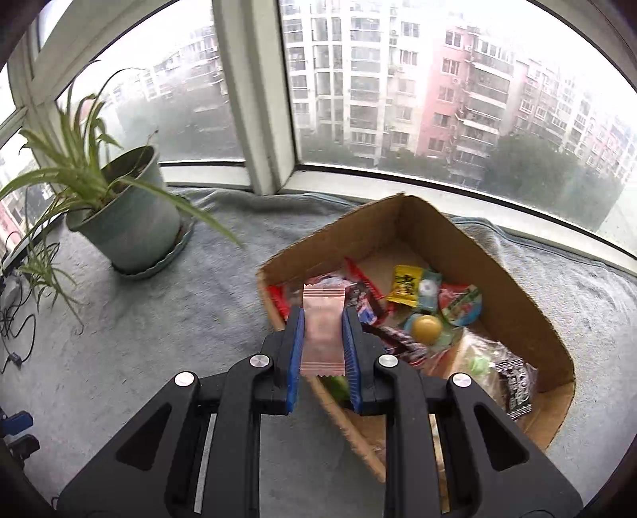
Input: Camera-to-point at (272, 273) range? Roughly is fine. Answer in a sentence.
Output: The point at (272, 273) sits about 19cm away.
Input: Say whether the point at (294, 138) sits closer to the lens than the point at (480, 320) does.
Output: no
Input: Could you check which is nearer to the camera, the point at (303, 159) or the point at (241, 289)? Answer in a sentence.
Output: The point at (241, 289) is closest.
